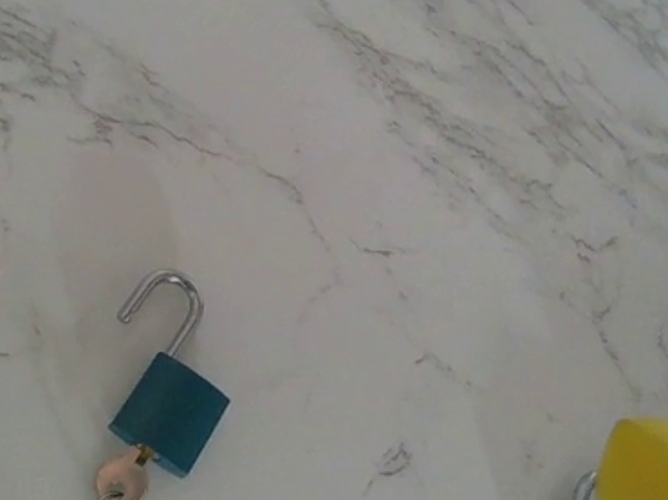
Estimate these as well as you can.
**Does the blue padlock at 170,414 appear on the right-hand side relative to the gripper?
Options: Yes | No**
No

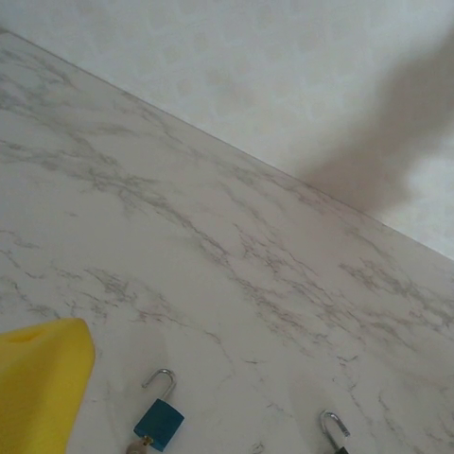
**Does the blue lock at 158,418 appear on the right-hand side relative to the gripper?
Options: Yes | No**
No

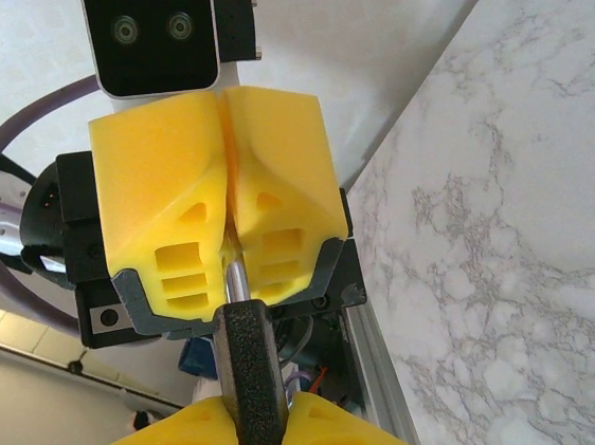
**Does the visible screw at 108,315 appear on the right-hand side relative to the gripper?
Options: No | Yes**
No

